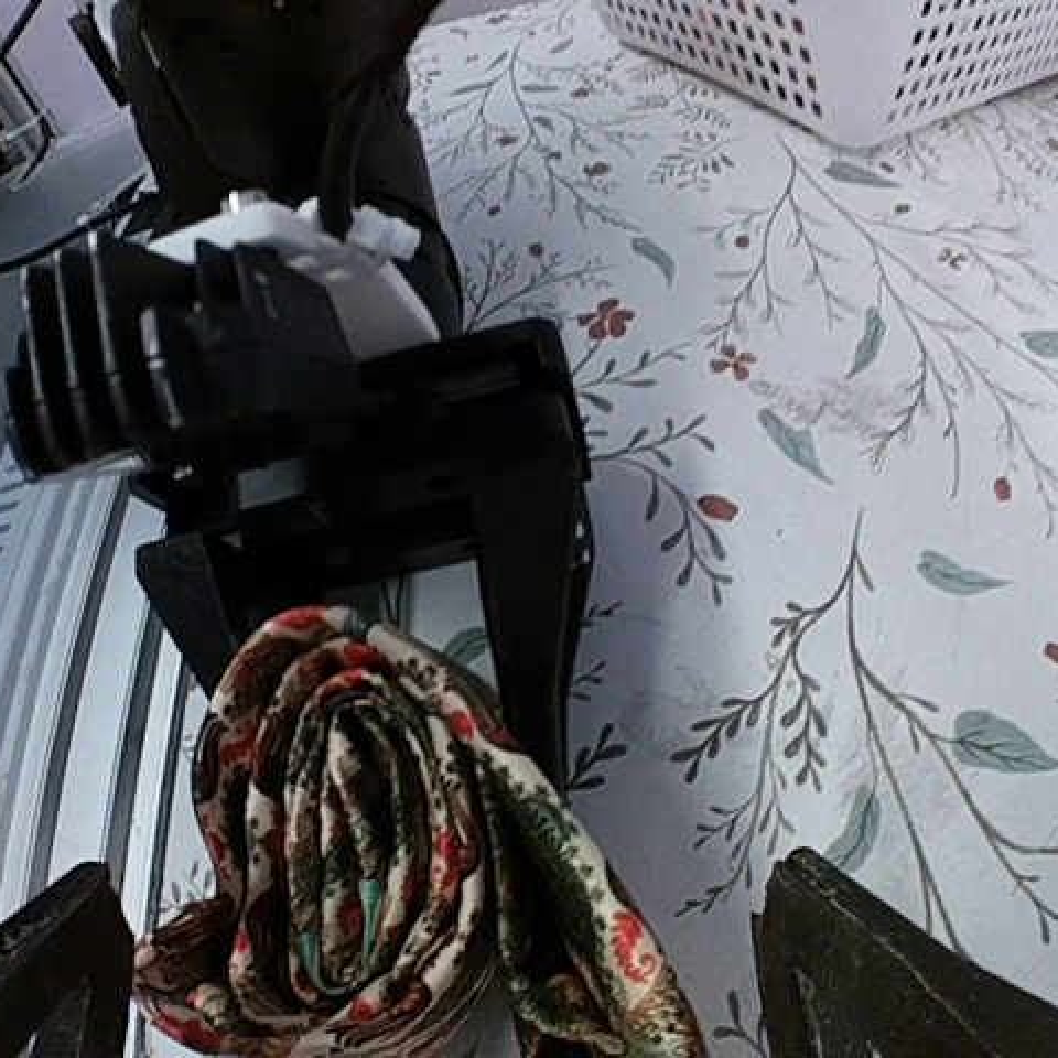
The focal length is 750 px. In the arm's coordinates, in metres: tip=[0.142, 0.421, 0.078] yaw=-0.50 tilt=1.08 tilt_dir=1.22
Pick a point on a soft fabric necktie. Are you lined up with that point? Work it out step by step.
Soft fabric necktie: pixel (400, 858)
Going straight down, the gripper lands at: (475, 918)
Error right in the picture ≈ -0.013 m
Error up in the picture ≈ 0.011 m
Picture right, in the arm's axes = (cos(yaw), sin(yaw)) = (cos(-0.50), sin(-0.50)) = (0.878, -0.479)
Picture up, in the arm's axes = (-sin(yaw), cos(yaw)) = (0.479, 0.878)
Move = error right · picture right + error up · picture up = -0.013 · (0.878, -0.479) + 0.011 · (0.479, 0.878) = (-0.006, 0.016) m
New position = tip + move = (0.142, 0.421) + (-0.006, 0.016) = (0.136, 0.437) m
Distance to move = √((-0.006)² + 0.016²) = 0.017 m
Lined up (within 0.02 m)? 0.017 < 0.02, so yes
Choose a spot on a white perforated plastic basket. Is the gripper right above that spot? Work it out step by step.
White perforated plastic basket: pixel (860, 71)
Going straight down, the gripper lands at: (475, 918)
Error right in the picture ≈ 0.162 m
Error up in the picture ≈ 0.248 m
Picture right, in the arm's axes = (cos(yaw), sin(yaw)) = (cos(-0.50), sin(-0.50)) = (0.878, -0.479)
Picture up, in the arm's axes = (-sin(yaw), cos(yaw)) = (0.479, 0.878)
Move = error right · picture right + error up · picture up = 0.162 · (0.878, -0.479) + 0.248 · (0.479, 0.878) = (0.261, 0.140) m
New position = tip + move = (0.142, 0.421) + (0.261, 0.140) = (0.403, 0.561) m
Distance to move = √(0.261² + 0.140²) = 0.296 m
Lined up (within 0.02 m)? 0.296 ≥ 0.02, so no
